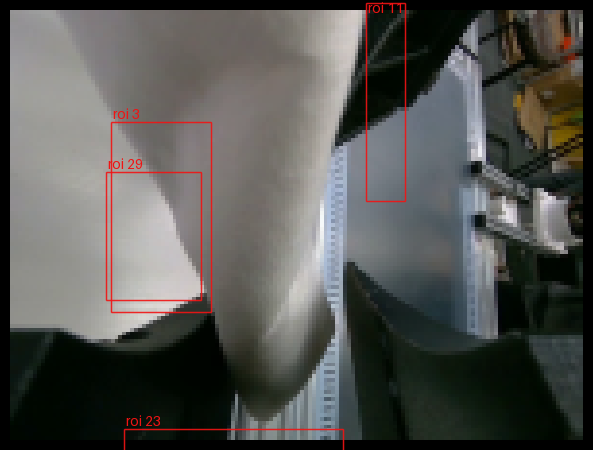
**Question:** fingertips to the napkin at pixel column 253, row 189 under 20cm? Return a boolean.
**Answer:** True

